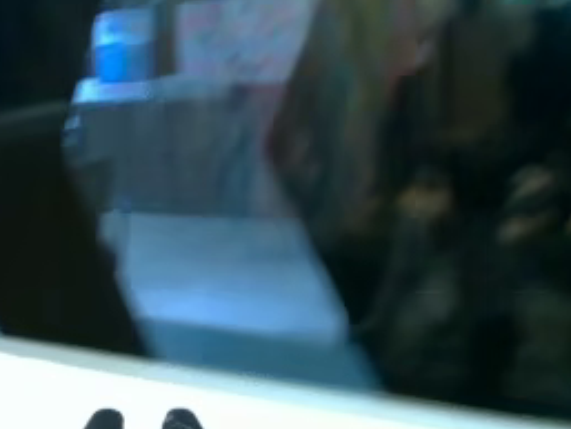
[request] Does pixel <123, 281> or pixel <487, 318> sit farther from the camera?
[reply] pixel <123, 281>
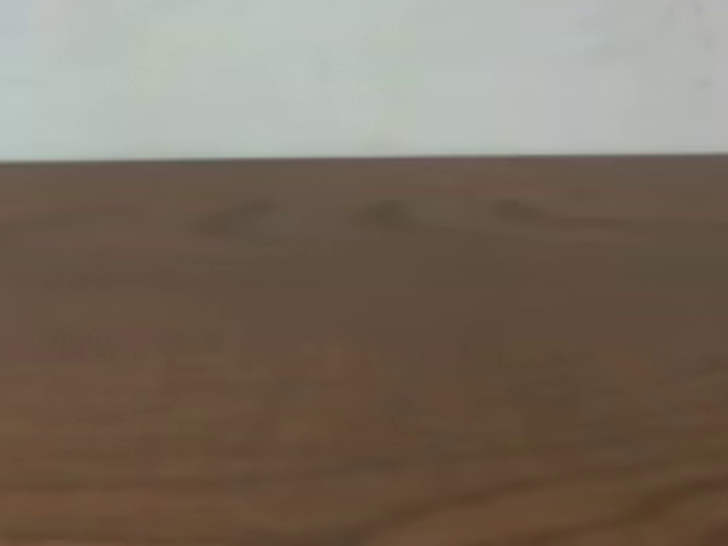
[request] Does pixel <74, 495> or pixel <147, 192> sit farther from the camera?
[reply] pixel <147, 192>
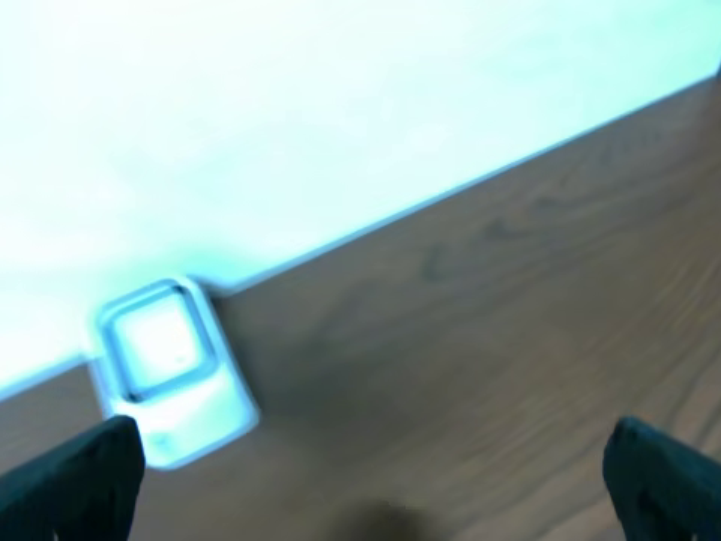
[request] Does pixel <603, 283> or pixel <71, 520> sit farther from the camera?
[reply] pixel <603, 283>
